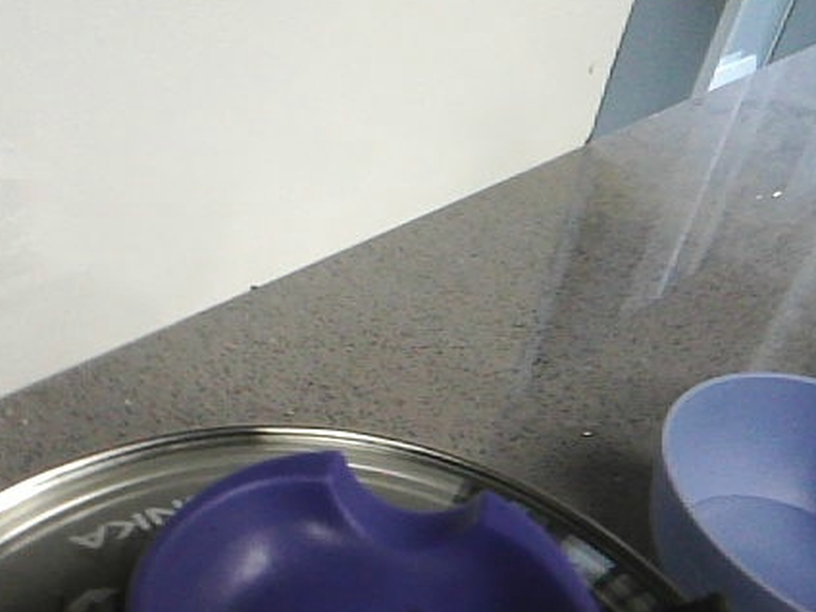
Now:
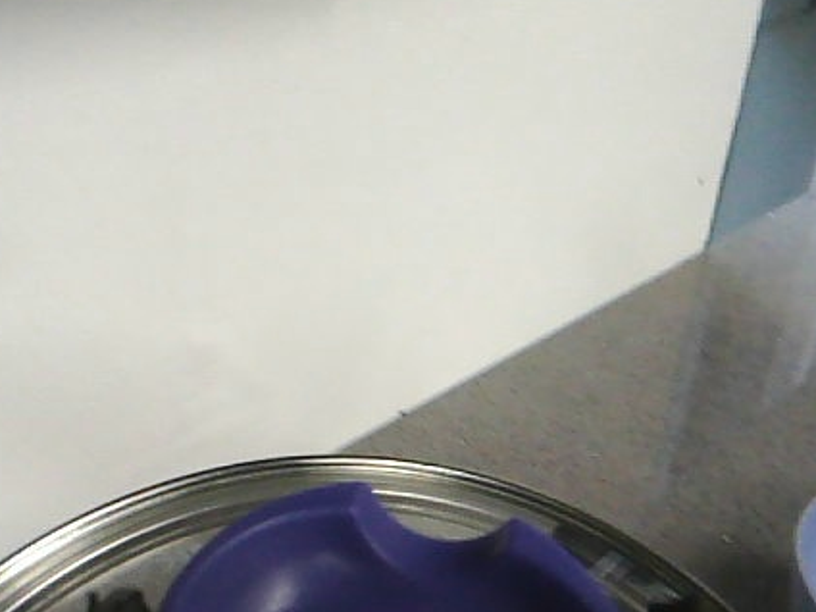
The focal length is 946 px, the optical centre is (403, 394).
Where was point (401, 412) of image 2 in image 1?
[253, 287]
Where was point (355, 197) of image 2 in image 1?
[203, 21]
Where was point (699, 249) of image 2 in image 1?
[581, 143]
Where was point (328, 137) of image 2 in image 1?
out of view
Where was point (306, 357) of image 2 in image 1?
[141, 209]
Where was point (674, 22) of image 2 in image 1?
out of view
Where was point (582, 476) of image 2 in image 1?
[445, 365]
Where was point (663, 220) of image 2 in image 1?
[546, 106]
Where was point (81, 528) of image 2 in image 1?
moved
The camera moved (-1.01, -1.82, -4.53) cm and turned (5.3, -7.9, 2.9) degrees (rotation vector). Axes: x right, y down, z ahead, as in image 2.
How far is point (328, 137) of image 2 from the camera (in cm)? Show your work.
In image 1: out of view, so can't triangulate
Depth ≈ 43.8 cm
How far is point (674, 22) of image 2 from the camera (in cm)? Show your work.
In image 1: out of view, so can't triangulate
Depth ≈ 60.9 cm
